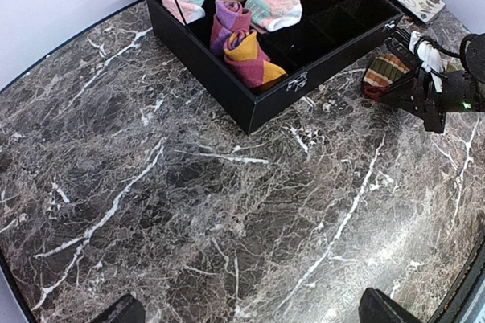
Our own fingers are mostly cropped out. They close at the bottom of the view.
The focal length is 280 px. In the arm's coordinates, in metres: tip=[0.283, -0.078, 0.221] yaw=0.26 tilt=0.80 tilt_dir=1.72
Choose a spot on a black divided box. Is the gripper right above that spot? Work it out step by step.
Black divided box: at (348, 18)
Spot straight below the gripper: (230, 283)
Error right in the picture ~ 0.181 m
Error up in the picture ~ 0.374 m
Picture right, in the arm's axes = (cos(yaw), sin(yaw)) = (cos(0.26), sin(0.26)) = (0.966, 0.257)
Picture up, in the arm's axes = (-sin(yaw), cos(yaw)) = (-0.257, 0.966)
Move = error right * picture right + error up * picture up = 0.181 * (0.966, 0.257) + 0.374 * (-0.257, 0.966) = (0.079, 0.408) m
New position = tip + move = (0.283, -0.078) + (0.079, 0.408) = (0.362, 0.330) m
Length of the move = sqrt(0.079**2 + 0.408**2) = 0.416 m
Lined up (within 0.02 m)? 0.416 >= 0.02, so no
